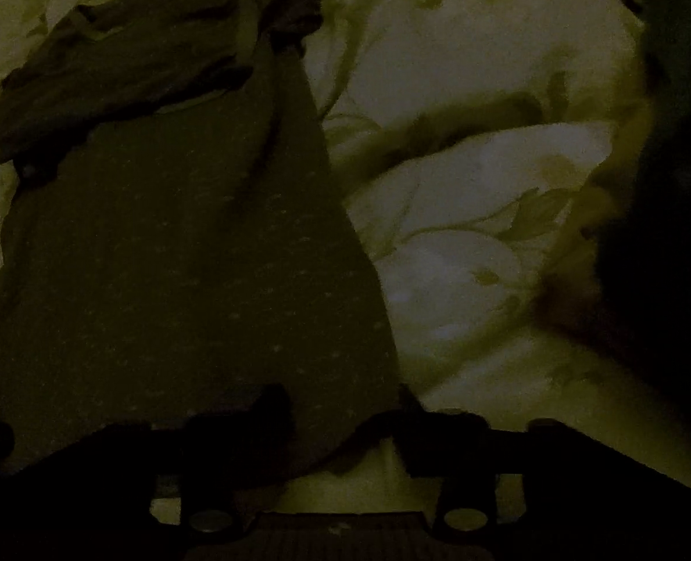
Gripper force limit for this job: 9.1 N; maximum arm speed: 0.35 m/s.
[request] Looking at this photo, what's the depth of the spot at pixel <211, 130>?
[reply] Roughly 22.9 centimeters.
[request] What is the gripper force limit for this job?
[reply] The gripper force limit is 9.1 N.
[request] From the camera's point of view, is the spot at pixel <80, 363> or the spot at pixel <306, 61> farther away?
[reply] Probably the spot at pixel <306, 61>.
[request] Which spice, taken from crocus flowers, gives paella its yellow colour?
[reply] Saffron
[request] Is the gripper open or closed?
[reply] Open
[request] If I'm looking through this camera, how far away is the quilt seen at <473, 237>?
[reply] Roughly 17.1 centimeters.
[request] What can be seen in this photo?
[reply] A dark speckled garment, pale bedding with a leafy floral pattern, a black shape at the right, and the gripper.
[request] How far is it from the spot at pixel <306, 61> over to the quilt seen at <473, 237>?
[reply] Just about 14.9 centimeters.
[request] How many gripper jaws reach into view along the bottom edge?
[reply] Two
